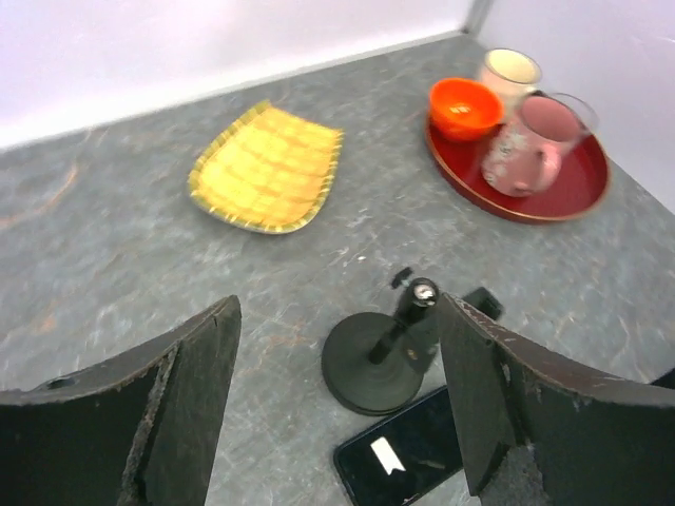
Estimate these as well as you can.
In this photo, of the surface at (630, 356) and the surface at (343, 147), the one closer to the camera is the surface at (630, 356).
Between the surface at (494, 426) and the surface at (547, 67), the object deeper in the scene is the surface at (547, 67).
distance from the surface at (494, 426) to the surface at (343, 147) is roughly 561 mm
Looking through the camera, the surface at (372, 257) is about 524 mm away.
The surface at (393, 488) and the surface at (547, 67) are 769 mm apart.
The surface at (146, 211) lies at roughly 511 mm from the camera.
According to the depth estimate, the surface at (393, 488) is 384 mm from the camera.
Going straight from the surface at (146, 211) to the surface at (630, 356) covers 626 mm.
